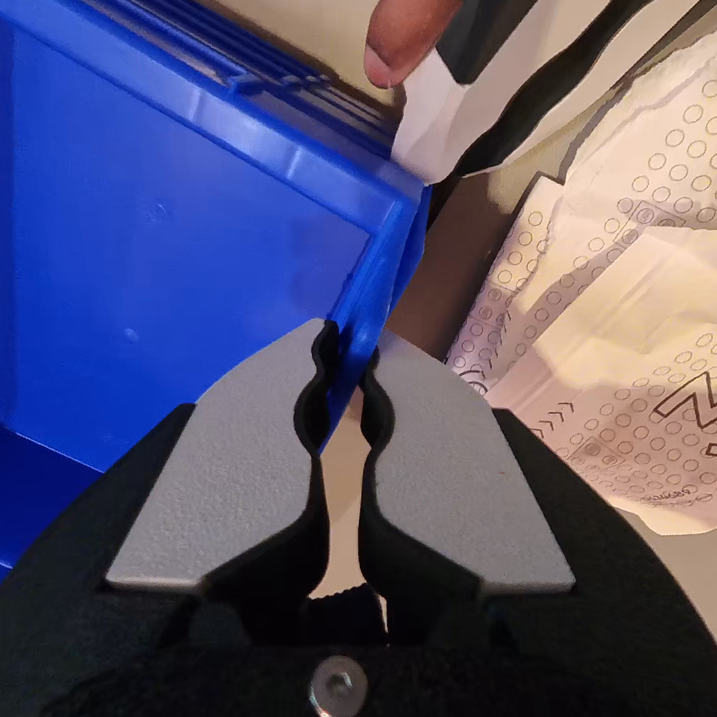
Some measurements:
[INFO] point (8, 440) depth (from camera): 31 cm
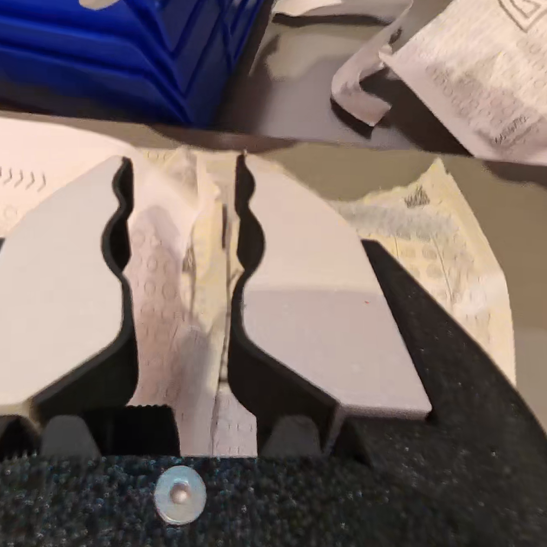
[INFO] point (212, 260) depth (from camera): 17 cm
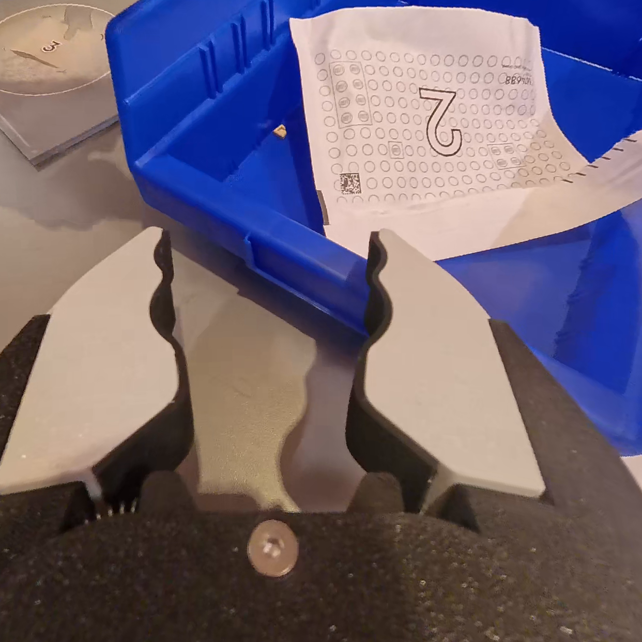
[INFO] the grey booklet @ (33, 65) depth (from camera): 24 cm
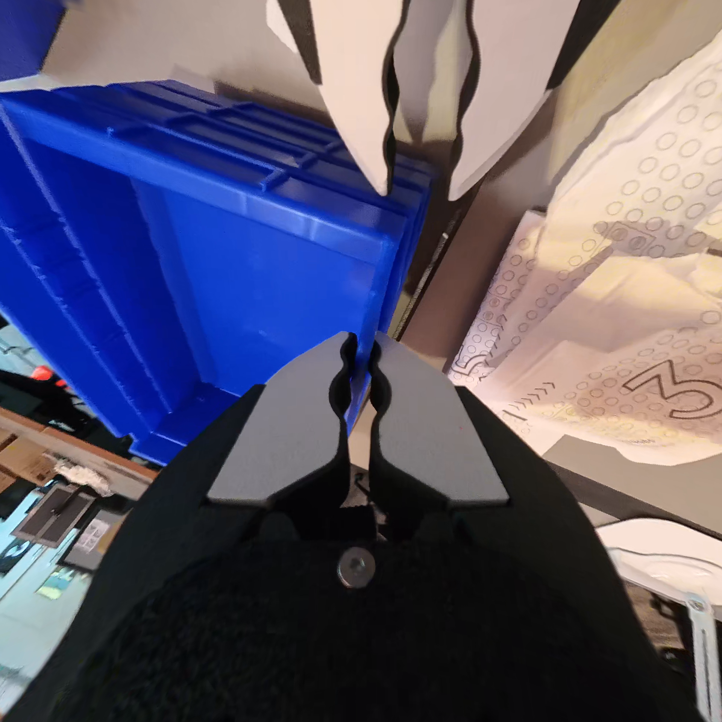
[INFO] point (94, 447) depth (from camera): 133 cm
